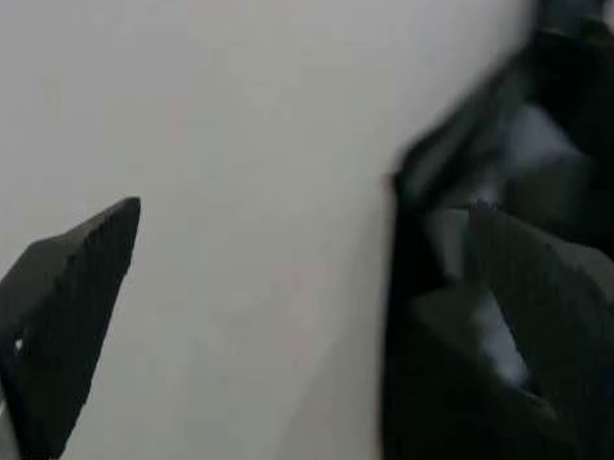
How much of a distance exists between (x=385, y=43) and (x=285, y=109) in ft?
0.361

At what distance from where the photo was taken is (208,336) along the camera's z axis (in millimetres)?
441

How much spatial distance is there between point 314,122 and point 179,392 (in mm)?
259

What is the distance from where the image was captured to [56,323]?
0.079m

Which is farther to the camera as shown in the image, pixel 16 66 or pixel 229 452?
pixel 229 452

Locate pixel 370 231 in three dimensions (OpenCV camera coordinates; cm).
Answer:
(6.7, 0.2, 45.4)

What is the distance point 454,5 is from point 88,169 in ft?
1.230

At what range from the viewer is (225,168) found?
0.409 m

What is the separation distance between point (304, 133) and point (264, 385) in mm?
211

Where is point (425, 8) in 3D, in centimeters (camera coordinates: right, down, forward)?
(11.6, -16.2, 41.7)

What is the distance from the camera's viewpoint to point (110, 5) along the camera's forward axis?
0.357 m

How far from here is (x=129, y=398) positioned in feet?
1.434

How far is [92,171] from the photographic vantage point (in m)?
0.382

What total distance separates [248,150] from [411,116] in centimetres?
16.8

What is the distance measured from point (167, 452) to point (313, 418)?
0.166m

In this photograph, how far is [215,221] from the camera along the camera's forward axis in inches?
16.42

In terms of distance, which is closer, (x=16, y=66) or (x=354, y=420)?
(x=16, y=66)

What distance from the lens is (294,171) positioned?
16.67 inches

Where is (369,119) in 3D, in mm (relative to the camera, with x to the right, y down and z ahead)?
(62, -83, 429)

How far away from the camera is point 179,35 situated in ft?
1.229
